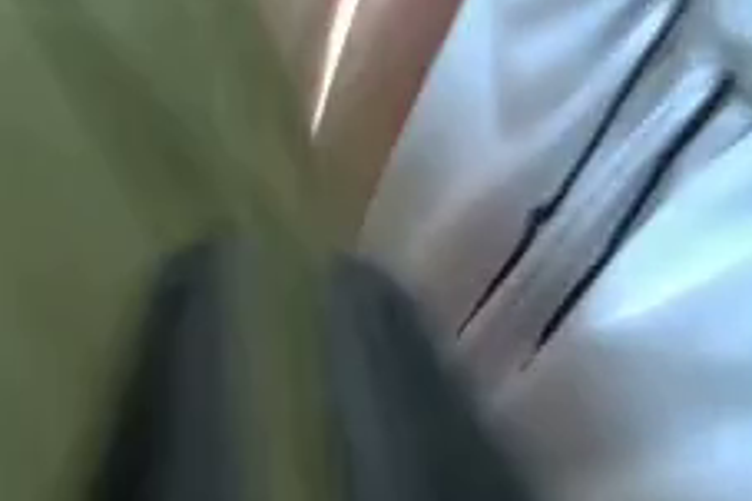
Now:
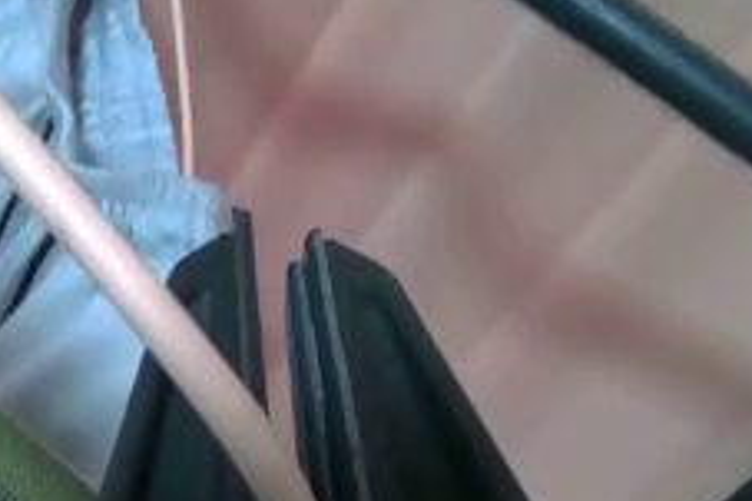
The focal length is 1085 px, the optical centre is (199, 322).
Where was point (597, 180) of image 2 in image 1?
out of view
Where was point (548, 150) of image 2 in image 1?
out of view
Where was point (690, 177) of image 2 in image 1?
out of view
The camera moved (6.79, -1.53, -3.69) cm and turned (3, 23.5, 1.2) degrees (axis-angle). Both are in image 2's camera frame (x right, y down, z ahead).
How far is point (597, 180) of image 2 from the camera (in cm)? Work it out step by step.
In image 1: out of view, so can't triangulate
Depth by eye ≈ 58.8 cm
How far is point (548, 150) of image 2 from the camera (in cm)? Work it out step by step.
In image 1: out of view, so can't triangulate
Depth by eye ≈ 59.1 cm
